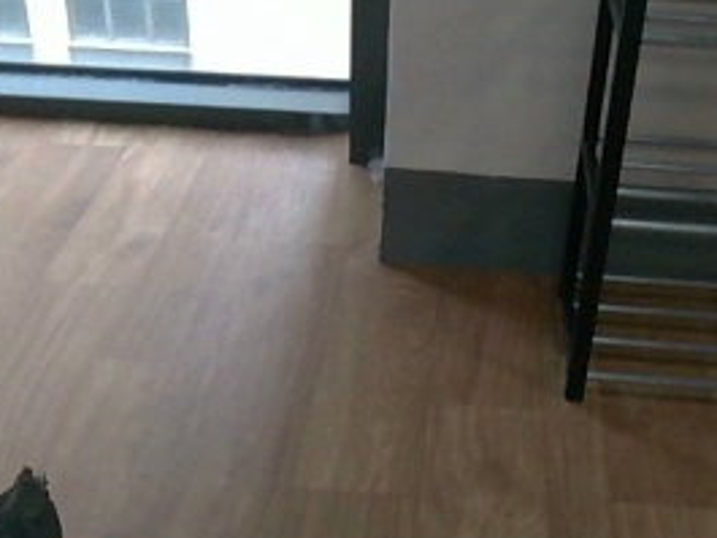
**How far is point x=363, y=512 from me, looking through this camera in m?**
approx. 0.849 m

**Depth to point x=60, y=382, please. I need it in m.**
approx. 1.001 m

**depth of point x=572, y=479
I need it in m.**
approx. 0.876 m

